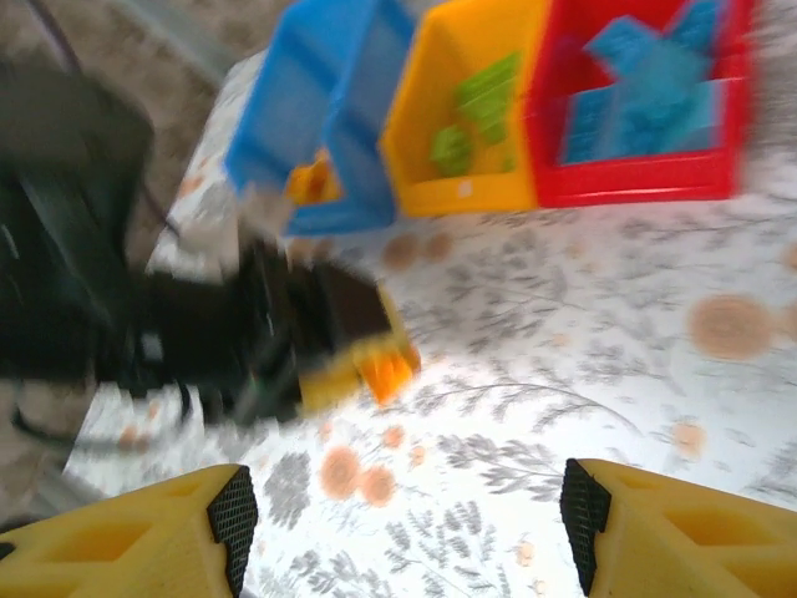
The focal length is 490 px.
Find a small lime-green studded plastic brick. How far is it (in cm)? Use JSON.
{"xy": [452, 150], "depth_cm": 41.0}
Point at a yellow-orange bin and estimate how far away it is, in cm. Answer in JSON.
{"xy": [463, 36], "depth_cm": 42.9}
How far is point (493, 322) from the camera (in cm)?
36.3
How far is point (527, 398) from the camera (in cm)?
32.7
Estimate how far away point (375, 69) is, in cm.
42.7
